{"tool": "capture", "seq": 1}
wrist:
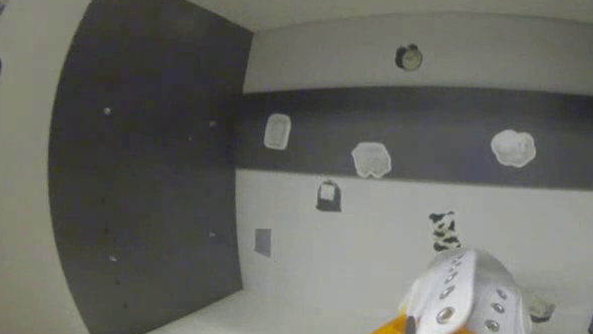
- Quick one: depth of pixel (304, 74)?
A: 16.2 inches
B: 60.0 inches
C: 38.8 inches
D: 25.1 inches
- A
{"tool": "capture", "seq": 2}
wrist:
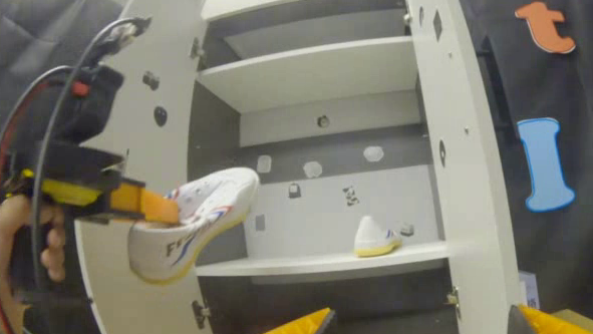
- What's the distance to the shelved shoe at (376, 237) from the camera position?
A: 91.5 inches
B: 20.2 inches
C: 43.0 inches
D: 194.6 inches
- B
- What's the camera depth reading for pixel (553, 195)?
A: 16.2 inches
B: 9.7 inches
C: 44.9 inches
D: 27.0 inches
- D
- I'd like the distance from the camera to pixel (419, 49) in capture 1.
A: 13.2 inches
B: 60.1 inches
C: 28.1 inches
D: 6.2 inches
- A
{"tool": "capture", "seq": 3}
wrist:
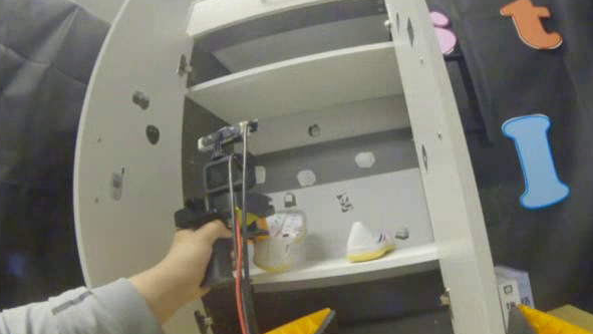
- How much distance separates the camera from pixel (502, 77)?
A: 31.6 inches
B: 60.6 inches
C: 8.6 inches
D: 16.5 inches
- A
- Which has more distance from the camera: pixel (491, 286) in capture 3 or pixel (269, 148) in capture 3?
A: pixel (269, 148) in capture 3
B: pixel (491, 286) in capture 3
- A
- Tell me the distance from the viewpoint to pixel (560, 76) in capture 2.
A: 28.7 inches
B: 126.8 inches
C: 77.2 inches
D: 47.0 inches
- A
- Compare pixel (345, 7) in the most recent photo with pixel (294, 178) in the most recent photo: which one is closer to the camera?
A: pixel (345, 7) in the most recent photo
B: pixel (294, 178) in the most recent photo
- A
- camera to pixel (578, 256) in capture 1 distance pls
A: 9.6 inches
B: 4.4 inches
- A
